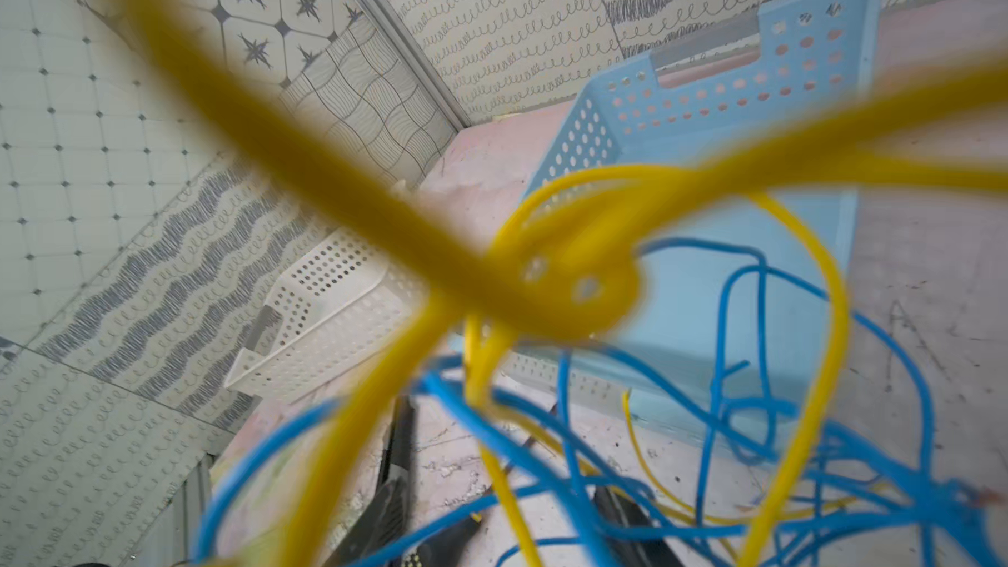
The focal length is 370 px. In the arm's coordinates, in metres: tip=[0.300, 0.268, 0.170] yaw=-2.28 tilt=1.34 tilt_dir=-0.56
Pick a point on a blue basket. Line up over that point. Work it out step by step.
Blue basket: pixel (631, 122)
Going straight down, the gripper lands at: (497, 498)
Error right in the picture ~ 0.094 m
Error up in the picture ~ 0.348 m
Picture right, in the arm's axes = (cos(yaw), sin(yaw)) = (cos(-2.28), sin(-2.28)) = (-0.651, -0.759)
Picture up, in the arm's axes = (-sin(yaw), cos(yaw)) = (0.759, -0.651)
Move = error right * picture right + error up * picture up = 0.094 * (-0.651, -0.759) + 0.348 * (0.759, -0.651) = (0.203, -0.298) m
Target = tip + move = (0.300, 0.268) + (0.203, -0.298) = (0.503, -0.030) m
Length of the move = sqrt(0.203**2 + (-0.298)**2) = 0.361 m
Already lined up (within 0.02 m)? 0.361 >= 0.02, so no
